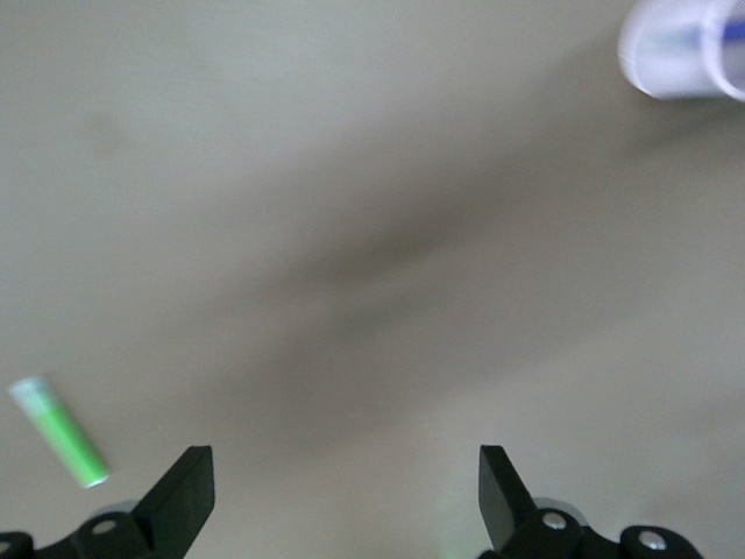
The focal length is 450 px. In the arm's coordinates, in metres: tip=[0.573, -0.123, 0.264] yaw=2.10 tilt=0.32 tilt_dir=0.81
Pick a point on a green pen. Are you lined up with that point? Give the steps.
Green pen: pixel (62, 432)
Spot straight below the gripper: (336, 238)
Offset right in the image ≈ -0.288 m
Offset up in the image ≈ -0.187 m
Image right, in the arm's axes = (cos(yaw), sin(yaw)) = (cos(2.10), sin(2.10)) = (-0.505, 0.863)
Image up, in the arm's axes = (-sin(yaw), cos(yaw)) = (-0.863, -0.505)
Move = offset right · image right + offset up · image up = -0.288 · (-0.505, 0.863) + (-0.187) · (-0.863, -0.505) = (0.307, -0.154) m
Goal = tip + move = (0.573, -0.123) + (0.307, -0.154) = (0.880, -0.277) m
Length of the move = √(0.307² + (-0.154)²) = 0.343 m
Lined up (within 0.02 m)? 0.343 ≥ 0.02, so no
